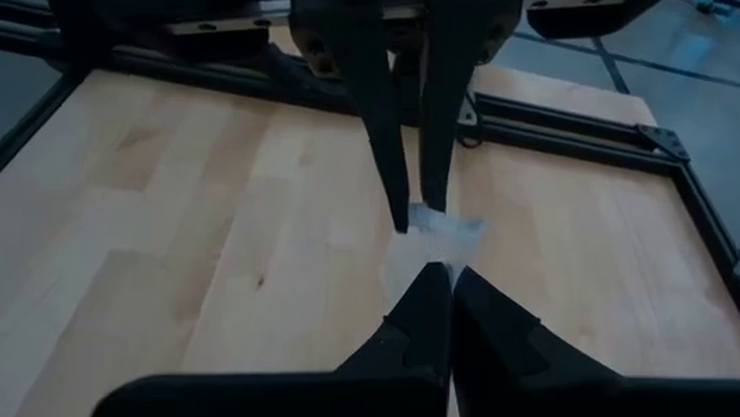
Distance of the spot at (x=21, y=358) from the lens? 31.9 centimetres
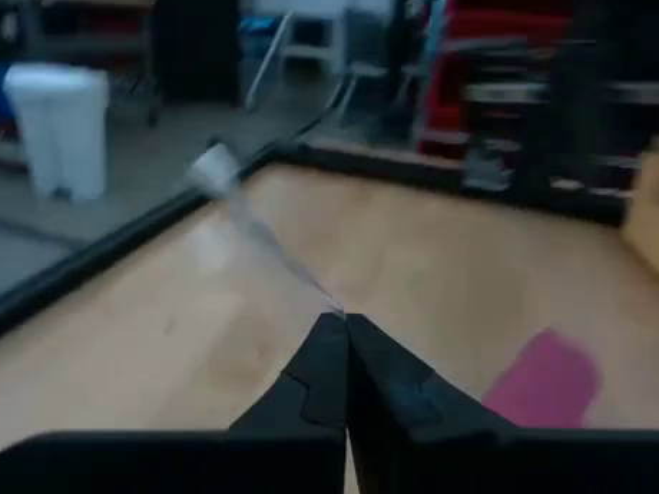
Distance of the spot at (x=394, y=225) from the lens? 53.3 centimetres
